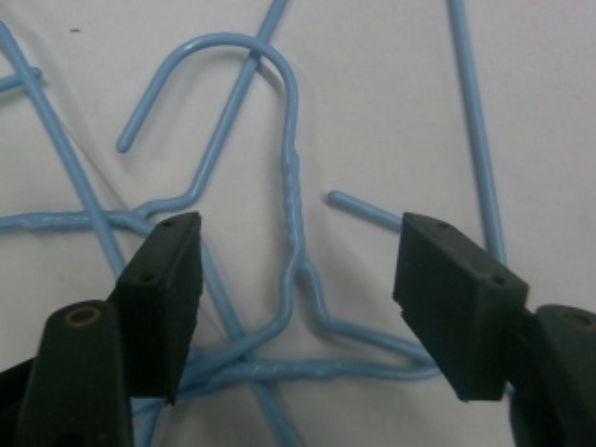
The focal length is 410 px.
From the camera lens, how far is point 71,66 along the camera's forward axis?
0.14 m

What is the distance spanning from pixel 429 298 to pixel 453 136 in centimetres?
8.3

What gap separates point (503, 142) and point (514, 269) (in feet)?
0.15

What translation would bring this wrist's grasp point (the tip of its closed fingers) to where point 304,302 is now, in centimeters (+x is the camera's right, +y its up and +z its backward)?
(0.3, -1.9, -1.9)

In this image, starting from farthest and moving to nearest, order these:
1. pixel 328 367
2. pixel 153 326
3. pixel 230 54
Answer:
1. pixel 230 54
2. pixel 328 367
3. pixel 153 326

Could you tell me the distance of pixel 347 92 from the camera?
0.15 metres

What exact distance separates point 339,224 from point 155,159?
0.07m

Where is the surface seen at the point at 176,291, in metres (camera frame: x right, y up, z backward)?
(-0.023, -0.013, -0.073)

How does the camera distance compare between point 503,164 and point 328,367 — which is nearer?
point 328,367

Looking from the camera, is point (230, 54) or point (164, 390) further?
point (230, 54)

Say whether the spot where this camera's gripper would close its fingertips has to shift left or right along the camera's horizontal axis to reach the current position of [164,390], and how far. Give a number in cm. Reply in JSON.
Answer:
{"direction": "left", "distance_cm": 2.3}

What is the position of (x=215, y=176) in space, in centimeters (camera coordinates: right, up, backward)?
(-2.9, 1.6, -13.7)

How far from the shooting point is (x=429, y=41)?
6.11 inches

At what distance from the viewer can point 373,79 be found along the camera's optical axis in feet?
0.49

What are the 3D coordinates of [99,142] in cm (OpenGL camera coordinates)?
(-6.9, 2.8, -13.6)

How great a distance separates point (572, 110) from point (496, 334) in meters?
0.12

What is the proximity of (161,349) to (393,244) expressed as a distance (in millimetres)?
90

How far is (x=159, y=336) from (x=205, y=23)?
125 millimetres

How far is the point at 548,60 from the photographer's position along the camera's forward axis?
0.518 feet

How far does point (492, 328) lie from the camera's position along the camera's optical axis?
0.235 feet

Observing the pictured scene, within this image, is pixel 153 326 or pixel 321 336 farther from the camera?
pixel 321 336

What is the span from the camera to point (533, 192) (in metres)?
0.15

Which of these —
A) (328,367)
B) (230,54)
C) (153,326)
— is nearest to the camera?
(153,326)

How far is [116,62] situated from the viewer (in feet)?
0.47

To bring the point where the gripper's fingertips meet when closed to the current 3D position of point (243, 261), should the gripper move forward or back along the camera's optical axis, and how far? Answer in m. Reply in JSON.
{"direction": "forward", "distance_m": 0.020}

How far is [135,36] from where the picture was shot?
145 millimetres

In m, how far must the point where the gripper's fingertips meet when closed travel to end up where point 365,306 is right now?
0.04
